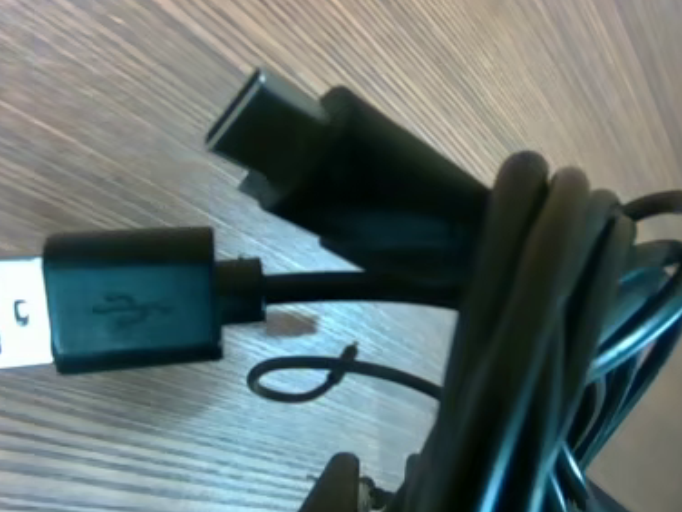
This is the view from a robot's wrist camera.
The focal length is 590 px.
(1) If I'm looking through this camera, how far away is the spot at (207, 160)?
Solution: 19.6 centimetres
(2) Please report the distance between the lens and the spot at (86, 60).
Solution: 16.6 centimetres
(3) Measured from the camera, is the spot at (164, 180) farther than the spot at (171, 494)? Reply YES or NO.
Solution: NO
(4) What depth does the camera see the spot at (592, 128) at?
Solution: 32.3 centimetres
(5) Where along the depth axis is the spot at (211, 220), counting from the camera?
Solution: 20.3 centimetres
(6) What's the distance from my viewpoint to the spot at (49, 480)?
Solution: 19.7 centimetres
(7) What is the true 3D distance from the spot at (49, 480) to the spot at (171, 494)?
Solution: 4.7 centimetres
